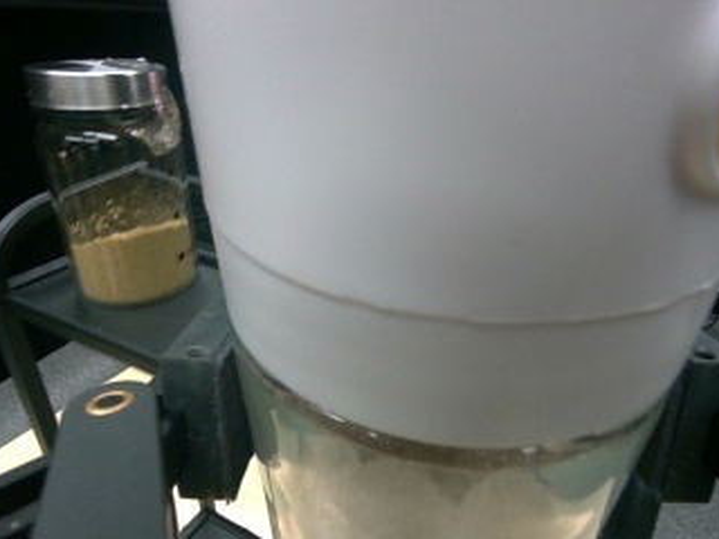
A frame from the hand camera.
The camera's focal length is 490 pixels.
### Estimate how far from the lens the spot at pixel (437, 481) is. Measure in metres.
0.055 metres.

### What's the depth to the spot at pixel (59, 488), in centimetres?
5.2 centimetres.

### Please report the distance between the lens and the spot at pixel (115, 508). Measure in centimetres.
5.1 centimetres.

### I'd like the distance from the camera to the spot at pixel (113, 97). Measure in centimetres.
21.9 centimetres.

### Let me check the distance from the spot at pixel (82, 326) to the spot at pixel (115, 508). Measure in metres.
0.199 metres.

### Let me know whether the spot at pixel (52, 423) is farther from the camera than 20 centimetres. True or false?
True.

